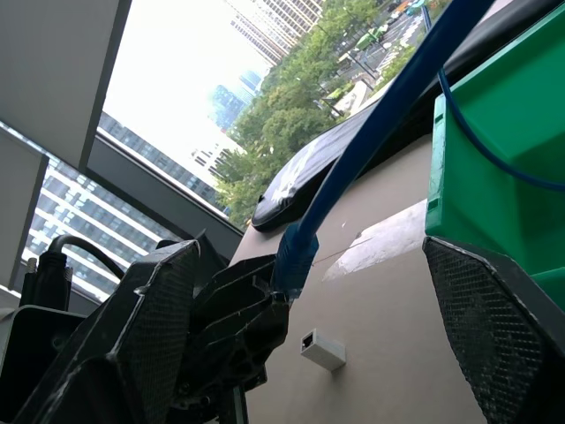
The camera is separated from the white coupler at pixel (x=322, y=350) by 12.1 inches.
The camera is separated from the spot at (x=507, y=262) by 2.8 inches.
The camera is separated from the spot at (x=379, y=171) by 19.0 inches.
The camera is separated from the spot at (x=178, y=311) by 3.3 inches.
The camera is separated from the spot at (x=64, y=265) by 6.4 inches.
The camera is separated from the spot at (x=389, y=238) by 14.4 inches.
